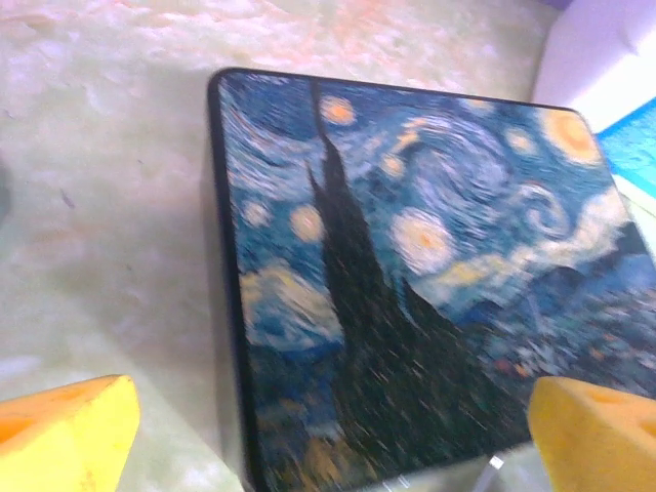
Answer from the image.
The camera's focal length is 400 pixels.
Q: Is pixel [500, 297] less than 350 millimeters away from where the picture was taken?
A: Yes
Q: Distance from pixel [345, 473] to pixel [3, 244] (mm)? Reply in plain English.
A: Just about 197 millimeters.
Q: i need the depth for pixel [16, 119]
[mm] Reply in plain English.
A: 225 millimeters or so.
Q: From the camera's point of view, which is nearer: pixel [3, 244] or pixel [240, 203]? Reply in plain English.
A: Pixel [240, 203], it seems.
